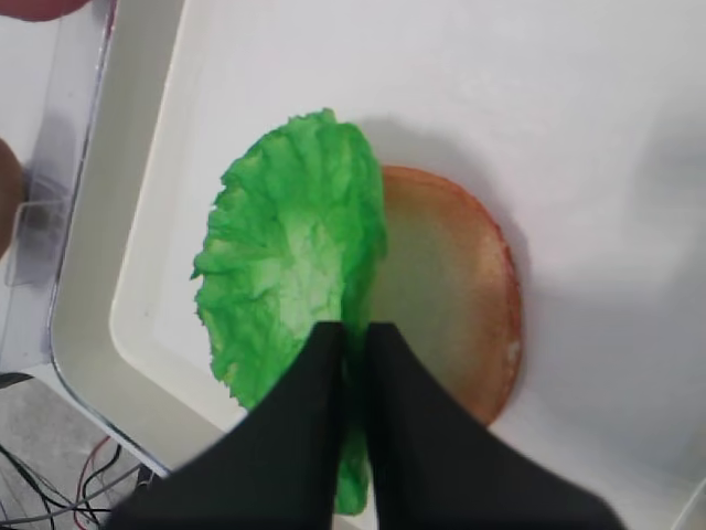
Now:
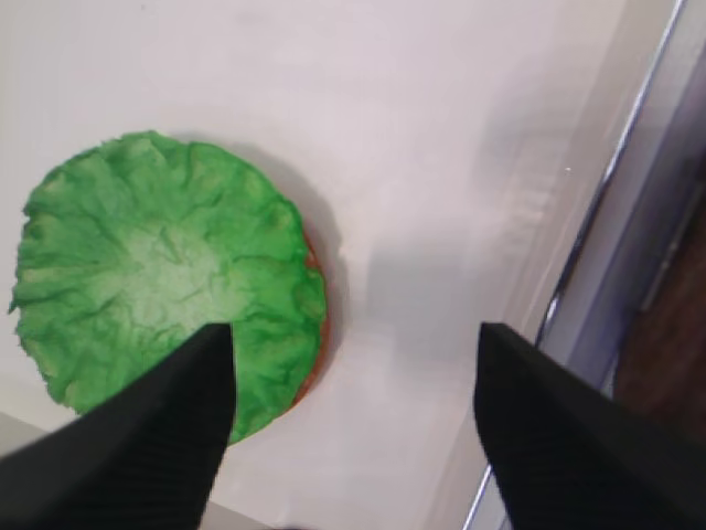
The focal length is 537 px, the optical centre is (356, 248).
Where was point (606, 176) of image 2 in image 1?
out of view
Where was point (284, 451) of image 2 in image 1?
hidden
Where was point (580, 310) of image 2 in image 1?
out of view
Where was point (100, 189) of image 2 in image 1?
[278, 170]
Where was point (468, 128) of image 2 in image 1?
out of view
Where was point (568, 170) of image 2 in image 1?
out of view
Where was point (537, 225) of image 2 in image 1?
out of view
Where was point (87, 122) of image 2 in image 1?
[271, 98]
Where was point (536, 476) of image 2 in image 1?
on the gripper
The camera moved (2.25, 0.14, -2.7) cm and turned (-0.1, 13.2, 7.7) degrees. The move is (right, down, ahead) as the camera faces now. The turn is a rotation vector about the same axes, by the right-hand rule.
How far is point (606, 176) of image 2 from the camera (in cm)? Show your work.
Match in image 1: out of view, so can't triangulate
Estimated depth ≈ 18.4 cm
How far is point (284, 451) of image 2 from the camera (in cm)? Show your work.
Match in image 1: hidden, so can't triangulate
Estimated depth ≈ 22.7 cm
